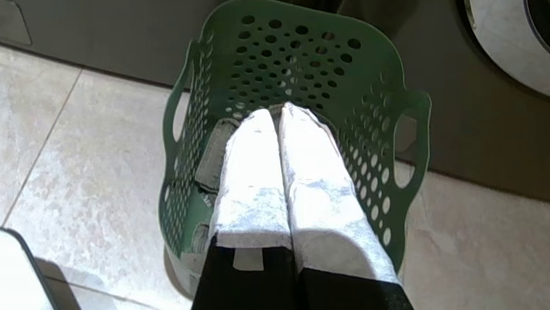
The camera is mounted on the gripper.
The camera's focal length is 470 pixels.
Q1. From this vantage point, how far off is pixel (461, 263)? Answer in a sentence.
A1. I'd estimate 91.1 cm.

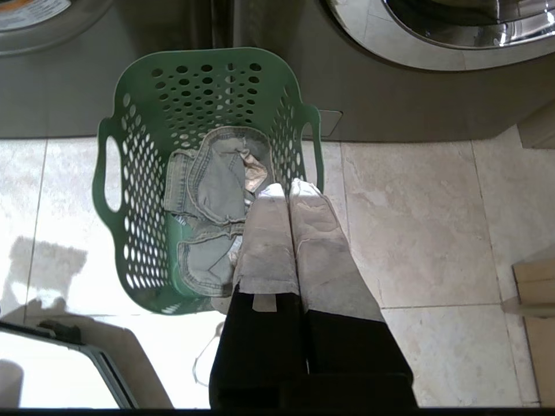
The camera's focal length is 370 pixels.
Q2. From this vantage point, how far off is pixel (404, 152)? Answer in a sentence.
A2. I'd estimate 95.2 cm.

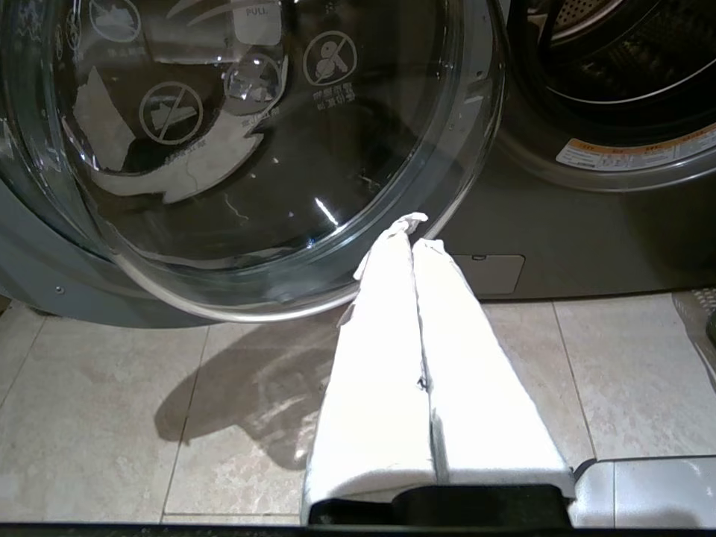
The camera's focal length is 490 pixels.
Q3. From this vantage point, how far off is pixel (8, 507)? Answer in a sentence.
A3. I'd estimate 77.7 cm.

